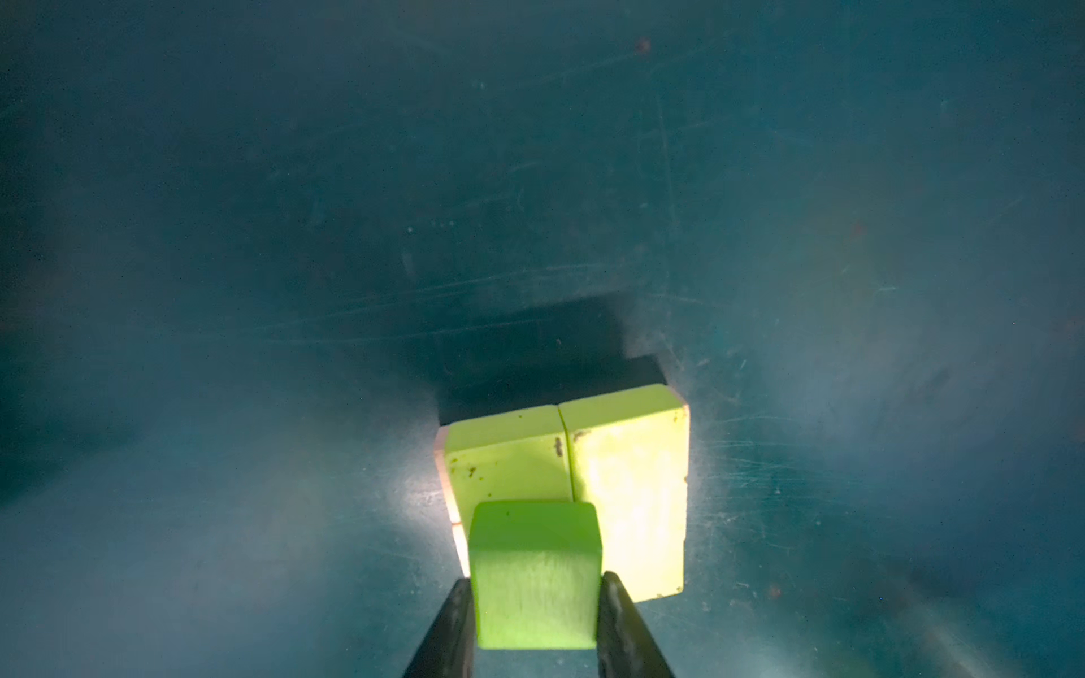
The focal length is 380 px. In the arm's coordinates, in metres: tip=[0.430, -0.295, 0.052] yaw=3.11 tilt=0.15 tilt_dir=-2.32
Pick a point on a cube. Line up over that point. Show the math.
Cube: pixel (536, 564)
Going straight down, the gripper lands at: (531, 590)
Error right in the image: about 0.001 m
Error up in the image: about 0.013 m
Image right, in the arm's axes = (cos(yaw), sin(yaw)) = (cos(3.11), sin(3.11)) = (-1.000, 0.032)
Image up, in the arm's axes = (-sin(yaw), cos(yaw)) = (-0.032, -1.000)
Move = error right * image right + error up * image up = 0.001 * (-1.000, 0.032) + 0.013 * (-0.032, -1.000) = (-0.001, -0.013) m
New position = tip + move = (0.430, -0.295) + (-0.001, -0.013) = (0.429, -0.308) m
Distance to move = sqrt((-0.001)^2 + (-0.013)^2) = 0.013 m
Lined up to begin with (within 0.02 m)? 0.013 < 0.02, so yes
